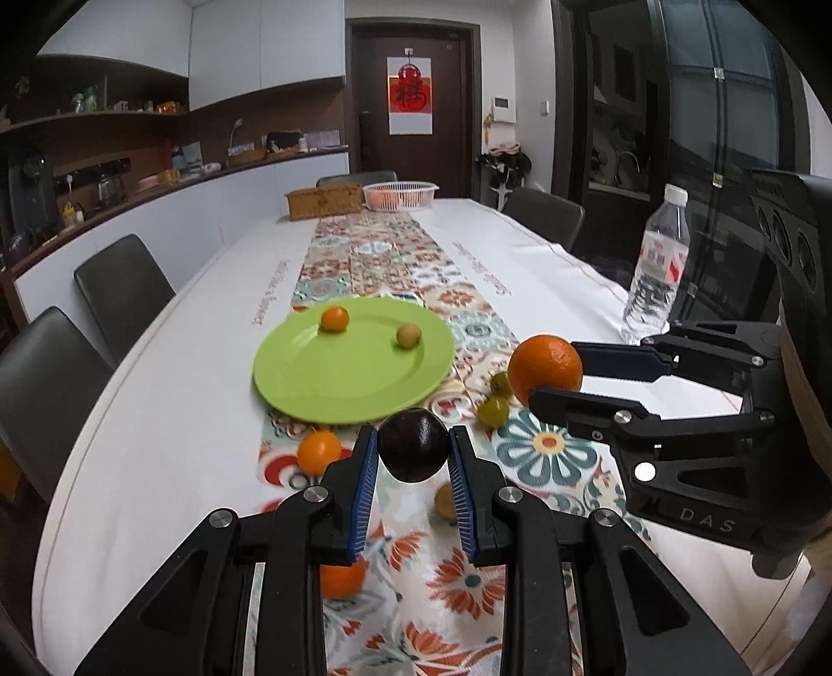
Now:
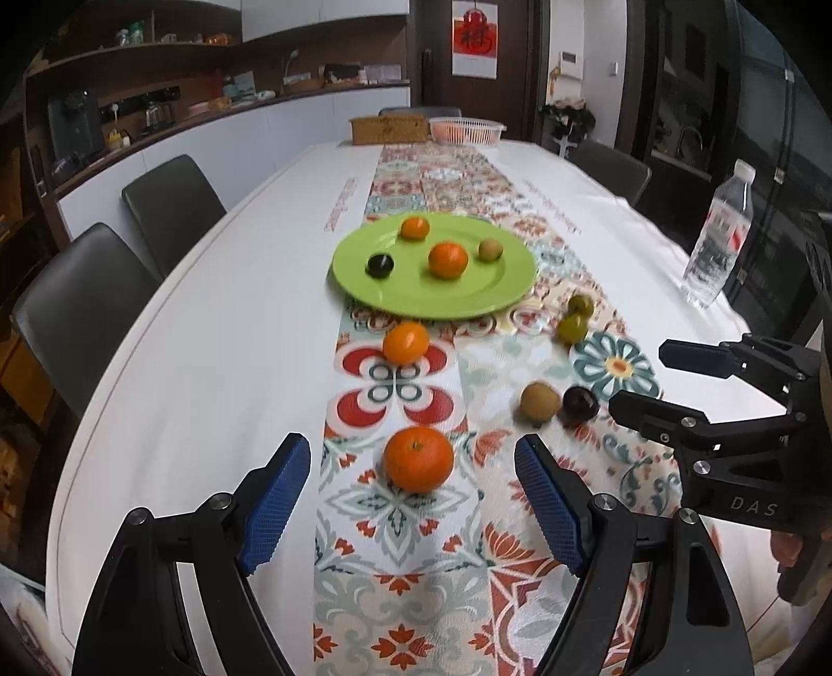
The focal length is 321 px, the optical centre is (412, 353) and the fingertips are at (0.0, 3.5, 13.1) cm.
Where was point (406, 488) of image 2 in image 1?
[327, 593]
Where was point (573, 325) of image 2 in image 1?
[493, 409]
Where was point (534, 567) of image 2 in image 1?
[460, 659]
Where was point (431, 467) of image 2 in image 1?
[348, 571]
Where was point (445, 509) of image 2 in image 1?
[365, 611]
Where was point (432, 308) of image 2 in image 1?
[347, 410]
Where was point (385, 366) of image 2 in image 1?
[303, 475]
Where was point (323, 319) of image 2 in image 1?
[244, 428]
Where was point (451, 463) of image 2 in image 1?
[367, 567]
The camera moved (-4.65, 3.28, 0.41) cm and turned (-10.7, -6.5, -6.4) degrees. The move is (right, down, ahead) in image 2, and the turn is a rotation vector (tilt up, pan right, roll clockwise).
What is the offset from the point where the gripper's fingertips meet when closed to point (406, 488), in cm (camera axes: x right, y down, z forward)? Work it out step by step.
Same point in image 1: (327, 593)
Lens distortion: too large to triangulate
Estimated depth ~ 17.2 cm
Right of the camera ~ -0.3 cm
Down from the camera ~ 7.7 cm
From the fingertips = (right, down, depth) - fingertips = (-0.3, 7.7, 17.2) - (0.0, 3.5, 13.1) = (-0.3, 4.2, 4.1) cm
Between the fingers? no
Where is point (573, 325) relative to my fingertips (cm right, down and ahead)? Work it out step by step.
Same point in image 1: (493, 409)
Lens distortion: too large to triangulate
Estimated depth ~ 25.3 cm
Right of the camera ~ 14.1 cm
Down from the camera ~ -2.4 cm
From the fingertips = (right, down, depth) - fingertips = (14.1, -2.4, 25.3) - (0.0, 3.5, 13.1) = (14.1, -5.9, 12.2) cm
Between the fingers? no
